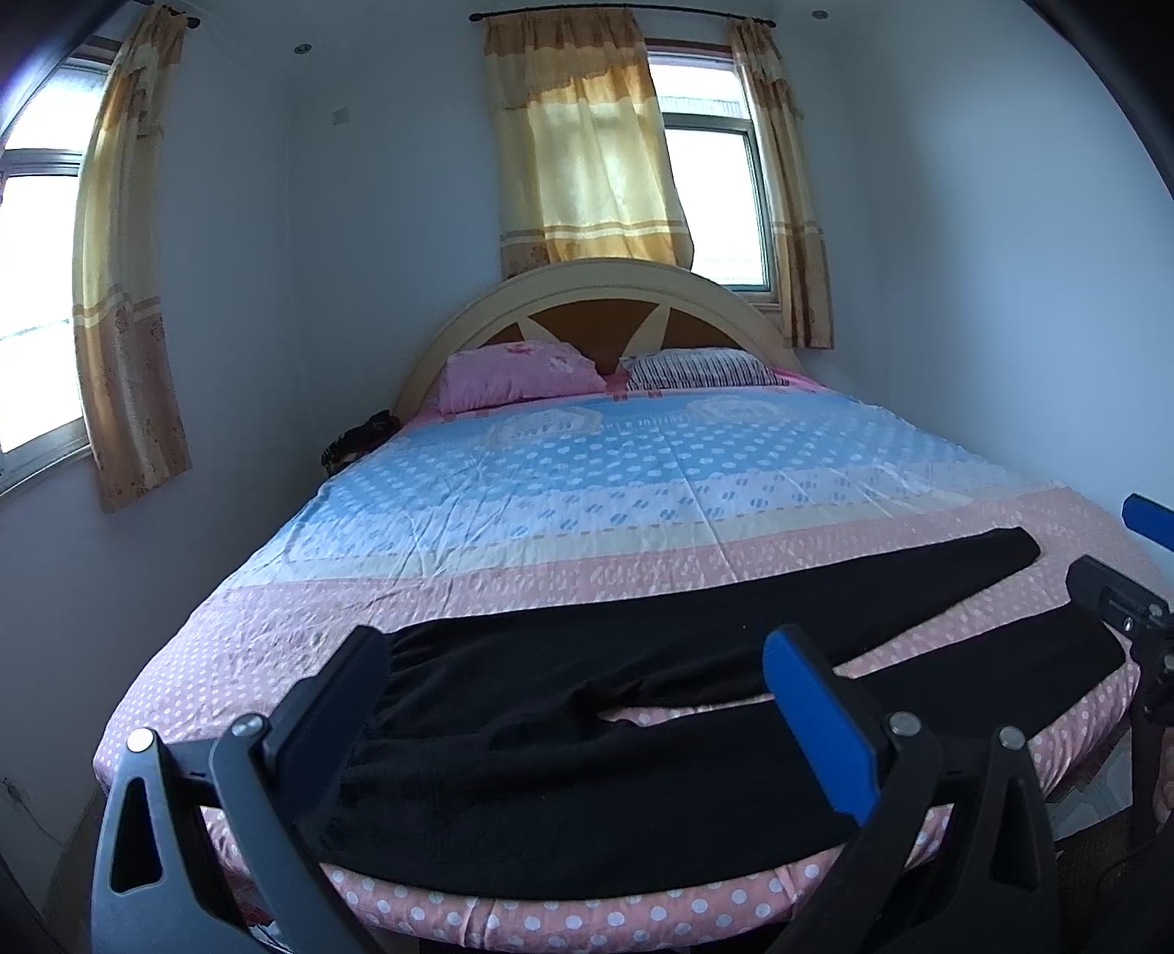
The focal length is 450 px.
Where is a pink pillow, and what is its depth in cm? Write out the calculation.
Location: (491, 376)
Opposite edges: (439, 384), (592, 362)
Size in the image = √((592 - 439)² + (384 - 362)²) = 155 px
Physical size ≈ 55.7 cm
Distance from the camera = focal length · physical size / size in the image = 450 · 55.7 / 155 = 161.7 cm
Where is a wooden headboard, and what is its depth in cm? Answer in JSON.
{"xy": [617, 310], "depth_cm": 179.6}
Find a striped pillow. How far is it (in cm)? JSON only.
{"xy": [670, 369], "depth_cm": 160.3}
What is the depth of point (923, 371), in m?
1.603
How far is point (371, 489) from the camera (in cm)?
92.4
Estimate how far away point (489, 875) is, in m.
0.198
